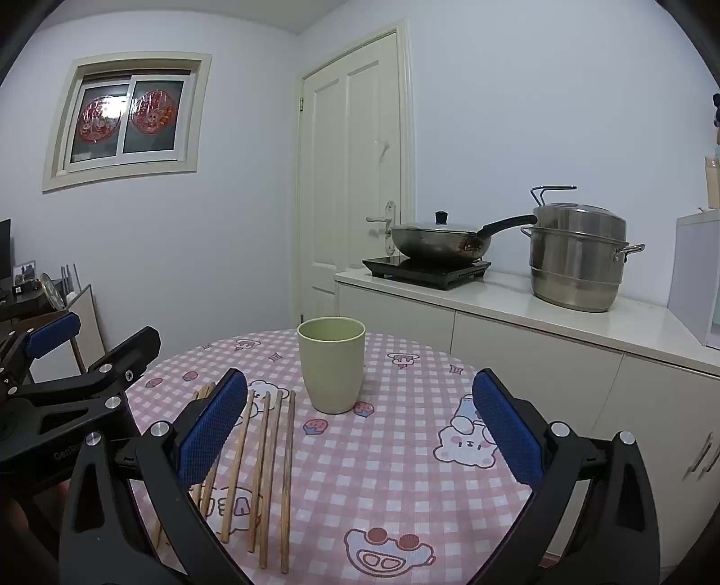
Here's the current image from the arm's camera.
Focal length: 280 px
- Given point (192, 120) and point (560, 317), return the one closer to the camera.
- point (560, 317)
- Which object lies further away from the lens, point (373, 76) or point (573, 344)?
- point (373, 76)
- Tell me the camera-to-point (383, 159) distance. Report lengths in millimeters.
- 1198 millimetres
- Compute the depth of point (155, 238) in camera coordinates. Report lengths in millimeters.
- 1226 millimetres
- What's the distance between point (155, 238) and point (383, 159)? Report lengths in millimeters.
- 1281 millimetres
